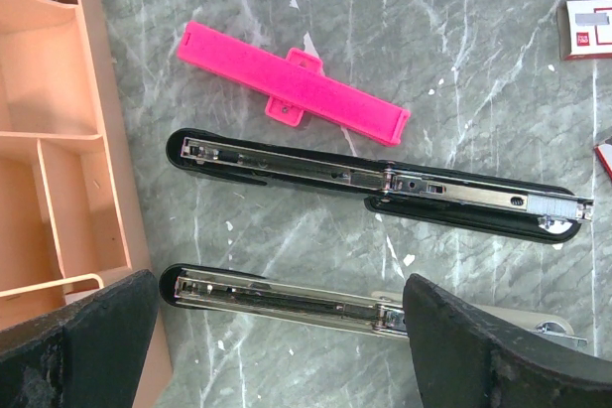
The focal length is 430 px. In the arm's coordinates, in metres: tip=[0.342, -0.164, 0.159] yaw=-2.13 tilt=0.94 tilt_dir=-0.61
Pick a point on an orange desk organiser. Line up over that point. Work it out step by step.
Orange desk organiser: pixel (6, 167)
Spot straight below the gripper: (274, 265)
Error right in the picture ≈ -0.158 m
Error up in the picture ≈ 0.058 m
Picture right, in the arm's axes = (cos(yaw), sin(yaw)) = (cos(-2.13), sin(-2.13)) = (-0.531, -0.848)
Picture up, in the arm's axes = (-sin(yaw), cos(yaw)) = (0.848, -0.531)
Move = error right × picture right + error up × picture up = -0.158 × (-0.531, -0.848) + 0.058 × (0.848, -0.531) = (0.133, 0.103) m
Target = tip + move = (0.342, -0.164) + (0.133, 0.103) = (0.475, -0.061) m
Distance to move = √(0.133² + 0.103²) = 0.168 m
Lined up before the move (within 0.02 m)? 0.168 ≥ 0.02, so no
